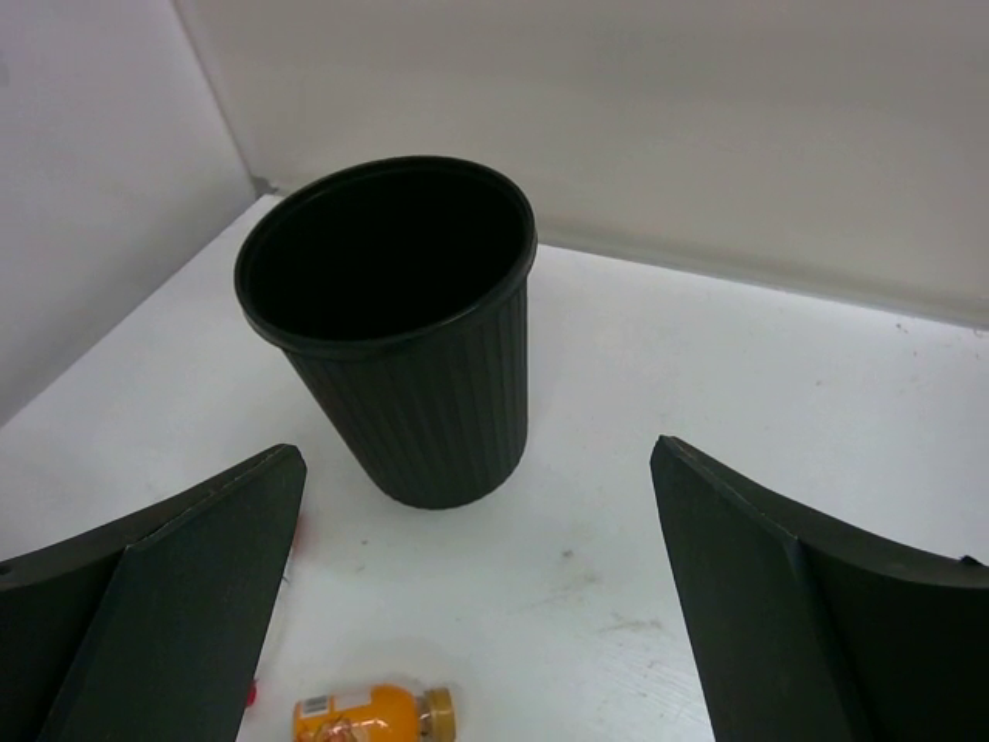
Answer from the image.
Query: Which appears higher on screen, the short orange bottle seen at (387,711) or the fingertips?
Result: In the image, the fingertips appear higher than the short orange bottle seen at (387,711).
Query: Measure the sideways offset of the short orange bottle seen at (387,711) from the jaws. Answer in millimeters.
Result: From here, 76 millimeters left.
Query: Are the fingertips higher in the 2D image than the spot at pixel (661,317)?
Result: No.
